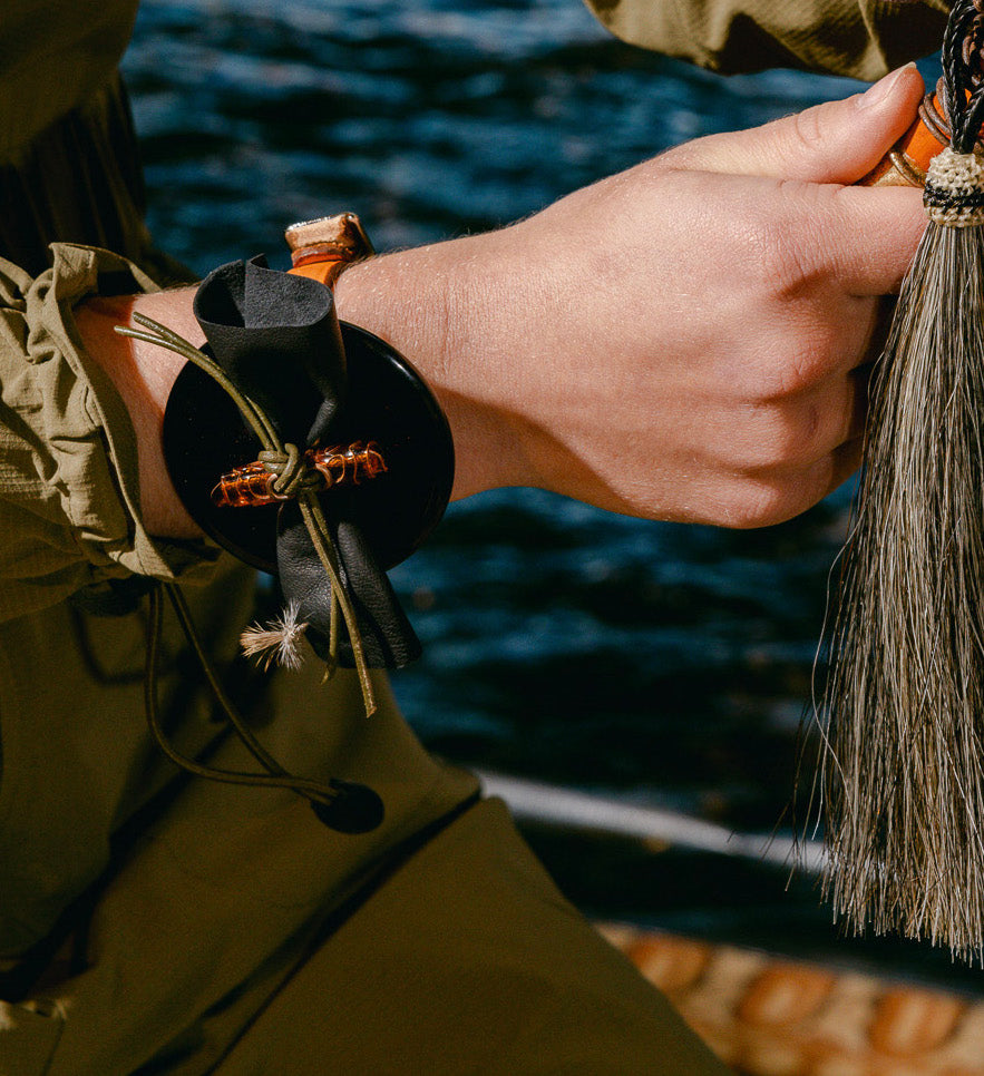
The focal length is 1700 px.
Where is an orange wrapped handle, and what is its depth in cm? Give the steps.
Location: (914, 147)
Edge pixels: (886, 185), (942, 79)
Size in pixels = √((942 - 886)² + (185 - 79)²) = 120 px
Real size ≈ 2.7 cm
Depth = focal length × real size / size in pixels = 1700 × 2.7 / 120 = 38.2 cm
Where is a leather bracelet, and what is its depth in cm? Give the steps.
Location: (324, 431)
Edge pixels: (261, 261), (371, 665)
Size in pixels = √((371 - 261)² + (665 - 261)²) = 419 px
Real size ≈ 9.8 cm
Depth = focal length × real size / size in pixels = 1700 × 9.8 / 419 = 39.8 cm
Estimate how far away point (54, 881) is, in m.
0.442
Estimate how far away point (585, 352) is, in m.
0.406
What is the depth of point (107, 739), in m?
0.453
